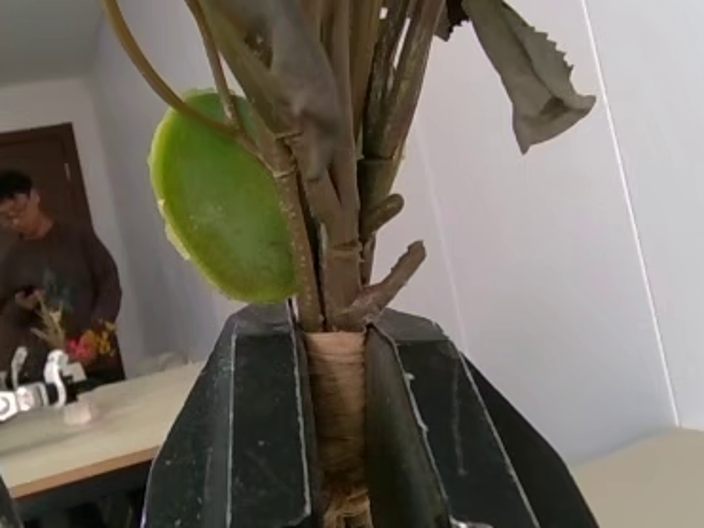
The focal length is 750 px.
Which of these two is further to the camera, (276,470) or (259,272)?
(259,272)

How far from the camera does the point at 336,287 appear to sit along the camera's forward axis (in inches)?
3.63

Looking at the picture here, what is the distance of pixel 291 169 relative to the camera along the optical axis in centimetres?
8.8

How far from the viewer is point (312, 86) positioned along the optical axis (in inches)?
3.22

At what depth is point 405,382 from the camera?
75 millimetres

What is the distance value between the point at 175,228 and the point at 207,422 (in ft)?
0.119

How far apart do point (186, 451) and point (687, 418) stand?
2.903 ft

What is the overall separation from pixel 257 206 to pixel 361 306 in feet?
0.059

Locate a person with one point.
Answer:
[55, 272]

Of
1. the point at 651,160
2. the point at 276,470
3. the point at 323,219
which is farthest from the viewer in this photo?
the point at 651,160

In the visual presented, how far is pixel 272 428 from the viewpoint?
0.067 meters

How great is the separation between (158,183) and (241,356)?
31 mm

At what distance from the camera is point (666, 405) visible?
2.857 feet

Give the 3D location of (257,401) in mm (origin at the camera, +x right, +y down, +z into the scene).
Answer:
(-9, 13, 71)

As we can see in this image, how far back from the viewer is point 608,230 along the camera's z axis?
87.8cm

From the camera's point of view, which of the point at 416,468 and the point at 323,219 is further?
the point at 323,219

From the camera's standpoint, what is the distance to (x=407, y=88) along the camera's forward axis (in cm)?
9.1

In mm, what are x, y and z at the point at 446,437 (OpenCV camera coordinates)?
(8, 15, 68)
